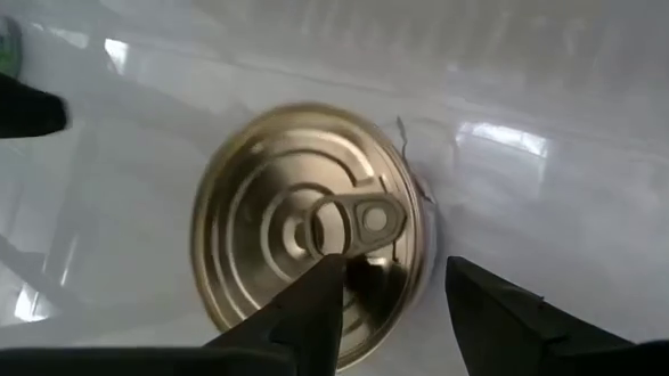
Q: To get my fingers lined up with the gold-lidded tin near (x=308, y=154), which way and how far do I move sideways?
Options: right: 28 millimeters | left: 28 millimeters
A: left: 28 millimeters
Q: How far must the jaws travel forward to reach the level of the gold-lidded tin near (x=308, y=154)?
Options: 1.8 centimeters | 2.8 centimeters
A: 2.8 centimeters
